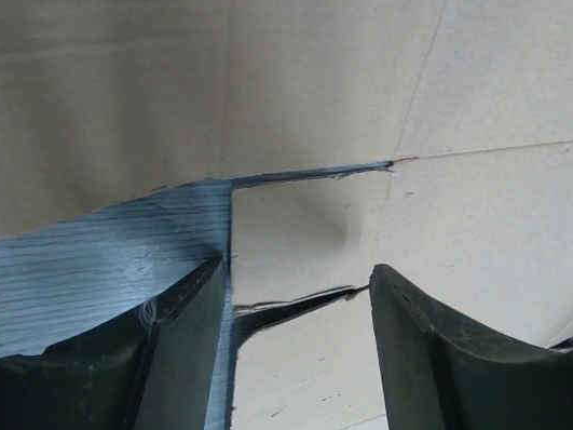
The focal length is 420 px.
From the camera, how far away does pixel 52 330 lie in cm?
14.0

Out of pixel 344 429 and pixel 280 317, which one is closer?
pixel 280 317

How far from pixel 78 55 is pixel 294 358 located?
0.170 meters

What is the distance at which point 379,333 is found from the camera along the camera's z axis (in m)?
0.131

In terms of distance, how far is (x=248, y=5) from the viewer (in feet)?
0.316

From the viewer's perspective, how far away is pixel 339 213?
15.4cm

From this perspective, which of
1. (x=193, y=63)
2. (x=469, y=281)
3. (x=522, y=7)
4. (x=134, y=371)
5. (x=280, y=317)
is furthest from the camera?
(x=469, y=281)

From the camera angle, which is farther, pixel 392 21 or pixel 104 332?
pixel 392 21

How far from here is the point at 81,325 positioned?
0.144m

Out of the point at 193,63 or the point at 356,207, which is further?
the point at 356,207

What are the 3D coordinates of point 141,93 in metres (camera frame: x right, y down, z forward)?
(-0.034, -0.029, 0.101)

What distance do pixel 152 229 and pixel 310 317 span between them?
3.69 inches

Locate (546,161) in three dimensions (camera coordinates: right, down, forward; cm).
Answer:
(11.5, -2.4, 18.2)

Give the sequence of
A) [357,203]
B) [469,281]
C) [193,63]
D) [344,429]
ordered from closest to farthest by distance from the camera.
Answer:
[193,63]
[357,203]
[469,281]
[344,429]

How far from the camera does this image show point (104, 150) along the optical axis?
106mm

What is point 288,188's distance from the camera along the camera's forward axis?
0.451ft

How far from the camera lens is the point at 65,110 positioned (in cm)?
9.7

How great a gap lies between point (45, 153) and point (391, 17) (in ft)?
0.306

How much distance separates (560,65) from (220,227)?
0.132 metres

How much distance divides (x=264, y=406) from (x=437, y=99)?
19.1 centimetres

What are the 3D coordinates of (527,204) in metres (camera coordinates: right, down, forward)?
(0.117, -0.005, 0.201)

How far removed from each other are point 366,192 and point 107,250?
0.288ft

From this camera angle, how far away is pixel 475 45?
0.127 meters
